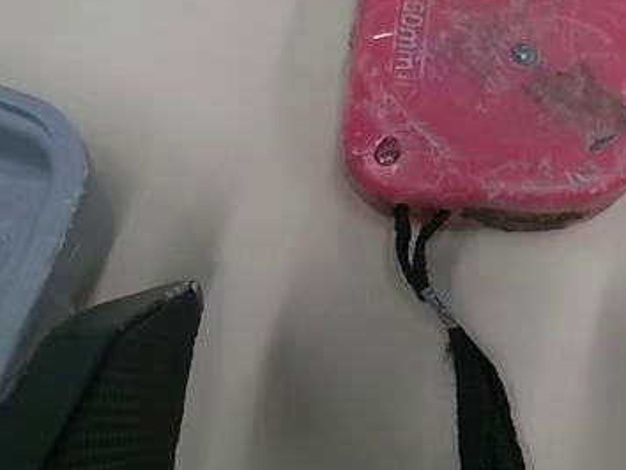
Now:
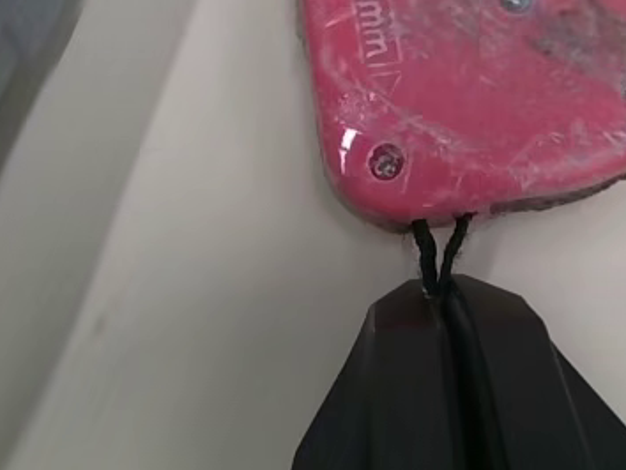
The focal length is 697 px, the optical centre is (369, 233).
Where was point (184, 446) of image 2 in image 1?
out of view
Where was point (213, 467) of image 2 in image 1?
out of view
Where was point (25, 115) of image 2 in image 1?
hidden
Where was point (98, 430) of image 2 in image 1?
out of view
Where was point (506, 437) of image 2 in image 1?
on the gripper
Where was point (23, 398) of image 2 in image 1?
out of view
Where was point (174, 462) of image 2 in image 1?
out of view
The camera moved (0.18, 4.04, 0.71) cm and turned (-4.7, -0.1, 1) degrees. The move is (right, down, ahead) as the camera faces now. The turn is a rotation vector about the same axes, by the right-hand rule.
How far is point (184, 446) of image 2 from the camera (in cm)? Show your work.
In image 1: out of view, so can't triangulate
Depth by eye ≈ 9.7 cm
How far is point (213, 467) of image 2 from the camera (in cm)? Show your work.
In image 1: out of view, so can't triangulate
Depth by eye ≈ 9.6 cm
